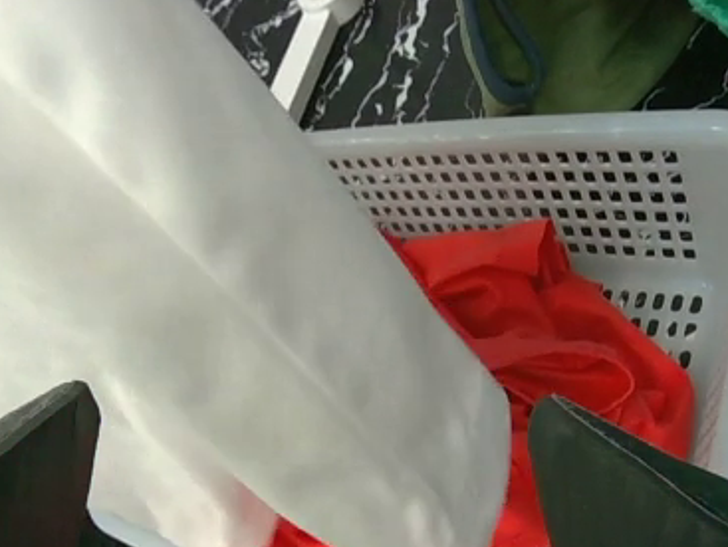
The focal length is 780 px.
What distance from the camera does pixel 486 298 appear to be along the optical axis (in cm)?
42.9

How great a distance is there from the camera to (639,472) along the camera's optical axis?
102 mm

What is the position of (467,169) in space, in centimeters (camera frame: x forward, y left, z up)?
(43.9, -5.7, 5.7)

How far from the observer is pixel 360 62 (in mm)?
658

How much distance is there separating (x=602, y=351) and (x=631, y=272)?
3.61 inches

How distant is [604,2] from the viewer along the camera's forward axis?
0.489m

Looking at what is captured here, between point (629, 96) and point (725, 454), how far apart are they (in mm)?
271

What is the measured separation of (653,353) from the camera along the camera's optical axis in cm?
39.8

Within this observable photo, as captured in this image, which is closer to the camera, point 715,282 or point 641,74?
point 715,282

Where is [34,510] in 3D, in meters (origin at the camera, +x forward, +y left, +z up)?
(0.115, 0.051, -0.037)

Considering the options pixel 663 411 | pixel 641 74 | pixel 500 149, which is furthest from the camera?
pixel 641 74

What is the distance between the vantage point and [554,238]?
0.430 metres

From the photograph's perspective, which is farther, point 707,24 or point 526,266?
point 707,24

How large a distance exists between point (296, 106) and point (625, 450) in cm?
57.6

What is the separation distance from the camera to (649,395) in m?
0.388

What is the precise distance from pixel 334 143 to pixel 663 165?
0.187m

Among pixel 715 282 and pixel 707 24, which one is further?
pixel 707 24

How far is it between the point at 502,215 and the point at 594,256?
56mm

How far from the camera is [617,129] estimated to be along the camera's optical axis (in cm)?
37.8

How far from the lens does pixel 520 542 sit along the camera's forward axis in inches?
12.96

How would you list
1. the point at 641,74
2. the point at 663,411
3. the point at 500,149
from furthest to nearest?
the point at 641,74 > the point at 500,149 > the point at 663,411

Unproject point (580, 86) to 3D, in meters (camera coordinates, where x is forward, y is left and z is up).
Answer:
(0.495, -0.133, 0.115)
